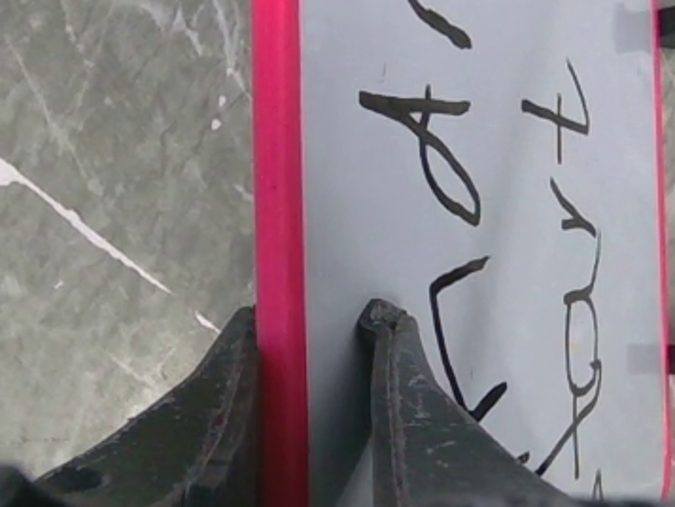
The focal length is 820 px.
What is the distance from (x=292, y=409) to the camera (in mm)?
121

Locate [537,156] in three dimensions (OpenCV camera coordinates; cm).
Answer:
(5.4, -2.6, 21.7)

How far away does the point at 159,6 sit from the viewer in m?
0.35

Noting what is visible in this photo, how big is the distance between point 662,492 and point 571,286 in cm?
14.5

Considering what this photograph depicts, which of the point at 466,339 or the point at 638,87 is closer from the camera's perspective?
the point at 466,339

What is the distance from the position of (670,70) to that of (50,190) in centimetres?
28.6

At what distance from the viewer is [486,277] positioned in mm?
186

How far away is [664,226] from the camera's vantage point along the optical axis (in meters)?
0.35

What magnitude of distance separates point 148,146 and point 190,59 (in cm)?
4.2

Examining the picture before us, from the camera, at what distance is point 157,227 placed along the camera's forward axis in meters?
0.35

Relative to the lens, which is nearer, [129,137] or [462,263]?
[462,263]

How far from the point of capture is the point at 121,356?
349 millimetres

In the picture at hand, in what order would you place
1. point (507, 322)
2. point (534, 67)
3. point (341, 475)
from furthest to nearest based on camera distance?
point (534, 67), point (507, 322), point (341, 475)

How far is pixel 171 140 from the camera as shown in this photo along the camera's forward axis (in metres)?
0.35

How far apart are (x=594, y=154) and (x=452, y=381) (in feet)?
0.42

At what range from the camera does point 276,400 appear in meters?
0.12

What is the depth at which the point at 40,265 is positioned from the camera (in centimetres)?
34.7

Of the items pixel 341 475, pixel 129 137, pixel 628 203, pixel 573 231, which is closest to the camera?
pixel 341 475

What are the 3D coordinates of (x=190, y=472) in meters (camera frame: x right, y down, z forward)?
(-0.015, 0.022, 0.082)

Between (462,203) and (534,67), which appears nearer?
(462,203)

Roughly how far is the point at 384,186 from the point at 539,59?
96 mm

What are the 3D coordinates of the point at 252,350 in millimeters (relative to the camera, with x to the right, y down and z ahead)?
(-13, 15, 123)

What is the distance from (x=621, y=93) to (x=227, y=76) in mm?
164
